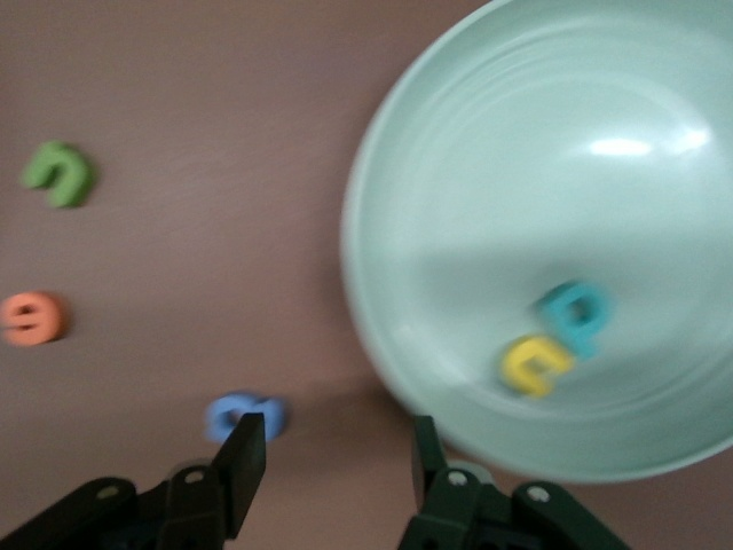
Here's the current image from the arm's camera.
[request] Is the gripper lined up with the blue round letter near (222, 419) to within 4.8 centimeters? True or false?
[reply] False
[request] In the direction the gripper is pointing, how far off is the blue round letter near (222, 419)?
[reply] Approximately 47 millimeters.
